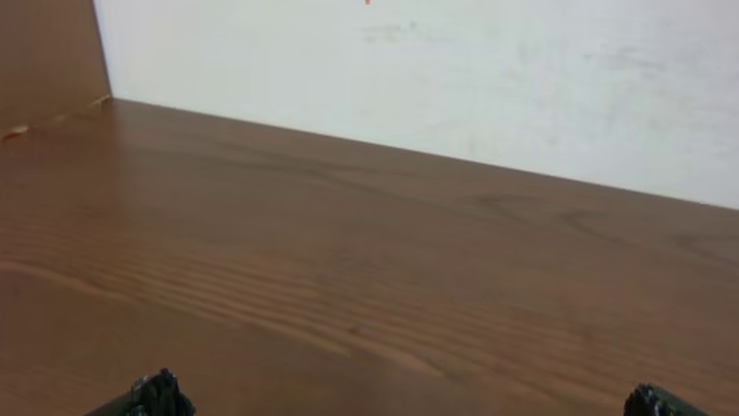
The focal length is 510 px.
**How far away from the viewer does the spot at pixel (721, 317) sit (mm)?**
378 mm

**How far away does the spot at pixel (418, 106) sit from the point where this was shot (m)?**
0.601 m

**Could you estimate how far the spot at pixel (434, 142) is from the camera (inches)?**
24.2 in

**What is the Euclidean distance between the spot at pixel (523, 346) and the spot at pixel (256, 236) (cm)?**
23.6 cm

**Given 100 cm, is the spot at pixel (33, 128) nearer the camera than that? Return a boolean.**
true

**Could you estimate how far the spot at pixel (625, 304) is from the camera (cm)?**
38.5 cm

